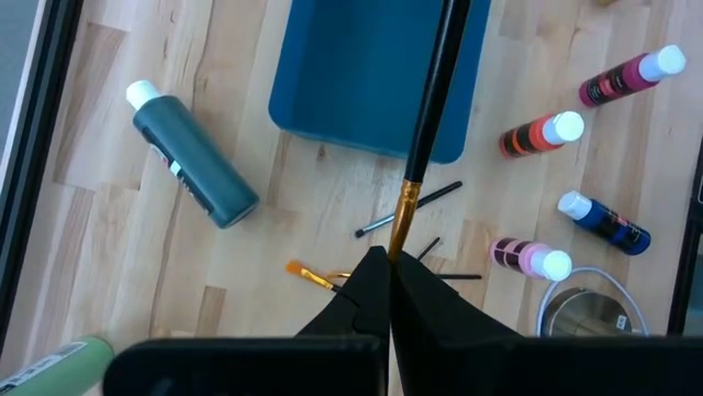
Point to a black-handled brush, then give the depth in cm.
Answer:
(434, 77), 8.2 cm

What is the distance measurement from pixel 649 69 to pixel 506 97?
0.131 meters

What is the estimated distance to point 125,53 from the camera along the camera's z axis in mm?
380

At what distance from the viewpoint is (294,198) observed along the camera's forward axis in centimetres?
39.2

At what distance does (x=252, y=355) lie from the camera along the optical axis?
0.117 feet

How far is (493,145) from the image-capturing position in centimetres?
41.3

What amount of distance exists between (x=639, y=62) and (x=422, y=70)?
0.209 meters

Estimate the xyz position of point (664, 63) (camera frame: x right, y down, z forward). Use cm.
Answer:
(27.5, -12.4, 31.3)

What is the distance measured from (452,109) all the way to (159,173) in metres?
0.316

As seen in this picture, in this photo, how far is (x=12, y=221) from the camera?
35.5 centimetres

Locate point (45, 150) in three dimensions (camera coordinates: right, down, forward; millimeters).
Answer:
(-323, -54, 367)

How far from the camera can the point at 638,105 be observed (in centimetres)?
42.8

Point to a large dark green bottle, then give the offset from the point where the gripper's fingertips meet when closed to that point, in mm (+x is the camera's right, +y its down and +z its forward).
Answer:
(192, 160), offset (-165, -60, 230)

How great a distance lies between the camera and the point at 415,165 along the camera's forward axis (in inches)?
3.66

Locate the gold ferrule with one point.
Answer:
[398,224]

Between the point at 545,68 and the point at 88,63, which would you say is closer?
the point at 88,63

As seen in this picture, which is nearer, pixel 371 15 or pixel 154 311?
pixel 154 311

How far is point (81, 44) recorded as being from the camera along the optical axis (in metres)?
0.376

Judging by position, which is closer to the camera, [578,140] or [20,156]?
[20,156]

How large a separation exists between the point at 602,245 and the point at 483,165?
17.3 centimetres
